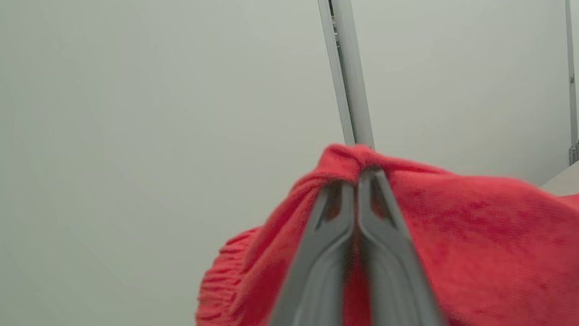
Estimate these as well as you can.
[request] Kindly provide the distance between the surface at <49, 279> and the surface at <156, 53>. Round it.
[reply] 34 cm
[request] Which has the larger distance to the camera, the surface at <368, 187> or the surface at <502, 72>?
[reply] the surface at <502, 72>
[request] Between the surface at <49, 279> and the surface at <296, 1>, which is further from where the shot was taken?
[reply] the surface at <296, 1>
